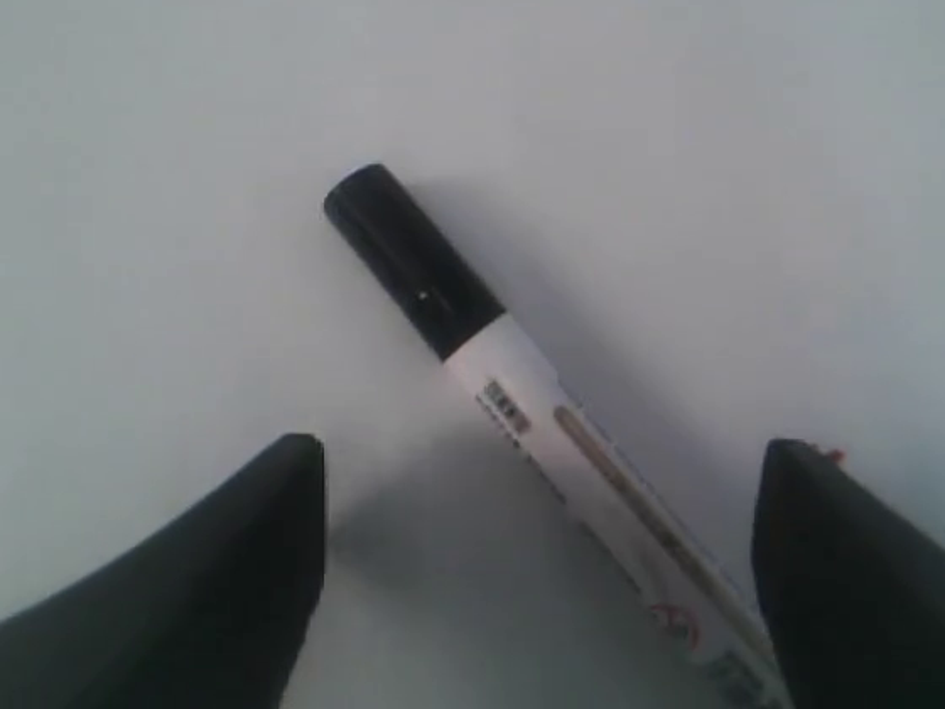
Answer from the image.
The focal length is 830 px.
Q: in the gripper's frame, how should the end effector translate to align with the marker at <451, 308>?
Left 17 millimetres / up 15 millimetres.
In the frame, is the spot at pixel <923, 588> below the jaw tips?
Yes.
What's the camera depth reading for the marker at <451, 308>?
142 millimetres.
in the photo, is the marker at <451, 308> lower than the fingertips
No.
